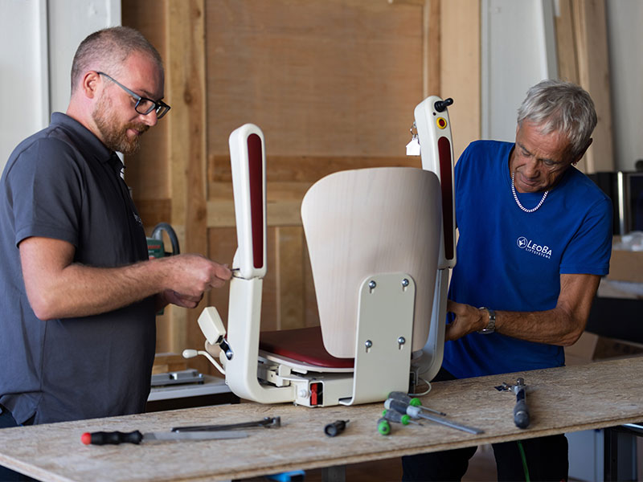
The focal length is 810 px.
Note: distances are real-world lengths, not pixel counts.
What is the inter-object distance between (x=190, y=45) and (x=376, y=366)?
257 centimetres

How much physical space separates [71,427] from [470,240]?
117 centimetres

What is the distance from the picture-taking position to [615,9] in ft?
16.5

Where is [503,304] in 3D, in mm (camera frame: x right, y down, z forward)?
(483, 169, 2137)

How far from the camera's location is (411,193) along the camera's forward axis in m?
1.57

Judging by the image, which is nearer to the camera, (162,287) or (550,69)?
(162,287)

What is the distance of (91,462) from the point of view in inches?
50.8

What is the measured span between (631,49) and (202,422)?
440 cm

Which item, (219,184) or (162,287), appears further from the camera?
(219,184)

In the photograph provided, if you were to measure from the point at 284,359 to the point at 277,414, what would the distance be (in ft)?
0.37

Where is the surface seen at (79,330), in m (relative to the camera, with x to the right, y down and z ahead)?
(-0.49, 0.18, 1.63)

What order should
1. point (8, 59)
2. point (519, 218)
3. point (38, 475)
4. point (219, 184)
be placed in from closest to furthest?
point (38, 475) → point (519, 218) → point (8, 59) → point (219, 184)

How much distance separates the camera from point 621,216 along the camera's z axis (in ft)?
14.6

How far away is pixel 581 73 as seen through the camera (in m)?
4.64

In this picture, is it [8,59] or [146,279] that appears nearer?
[146,279]

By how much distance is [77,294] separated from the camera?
1528 mm

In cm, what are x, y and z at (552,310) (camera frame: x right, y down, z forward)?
(57, 17, 198)

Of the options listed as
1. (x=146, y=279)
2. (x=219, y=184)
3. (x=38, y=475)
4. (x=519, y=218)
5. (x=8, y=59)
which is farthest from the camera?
(x=219, y=184)

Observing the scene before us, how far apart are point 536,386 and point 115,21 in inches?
94.9

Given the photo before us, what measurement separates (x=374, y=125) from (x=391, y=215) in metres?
2.83

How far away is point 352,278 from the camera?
1.56m

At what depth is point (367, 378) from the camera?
1617mm

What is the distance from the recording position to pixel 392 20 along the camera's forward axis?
14.2ft
